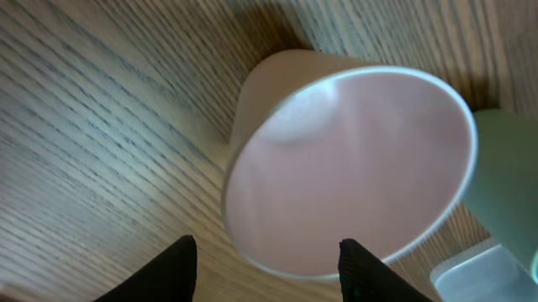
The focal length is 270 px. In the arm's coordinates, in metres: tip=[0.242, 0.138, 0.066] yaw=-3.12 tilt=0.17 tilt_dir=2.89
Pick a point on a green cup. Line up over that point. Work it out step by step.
Green cup: pixel (501, 195)
Going straight down, the gripper lands at: (267, 248)
Error right in the picture ~ 0.119 m
Error up in the picture ~ -0.007 m, ignoring height (the point only appears above the landing spot because of the viewpoint)
Picture right, in the arm's axes = (cos(yaw), sin(yaw)) = (cos(-3.12), sin(-3.12)) = (-1.000, -0.022)
Picture up, in the arm's axes = (-sin(yaw), cos(yaw)) = (0.022, -1.000)
Move = error right * picture right + error up * picture up = 0.119 * (-1.000, -0.022) + (-0.007) * (0.022, -1.000) = (-0.119, 0.004) m
Target = tip + move = (0.242, 0.138) + (-0.119, 0.004) = (0.123, 0.142) m
Distance to move = sqrt((-0.119)**2 + 0.004**2) = 0.119 m
Lined up already (within 0.02 m)? 0.119 >= 0.02, so no
